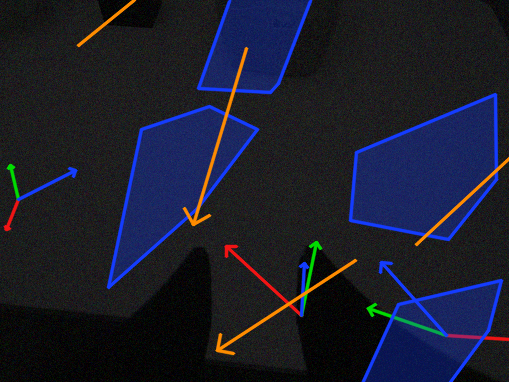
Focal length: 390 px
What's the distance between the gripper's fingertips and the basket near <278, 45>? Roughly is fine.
Distance from the claw tips to the basket near <278, 45> is estimated at 16 in.
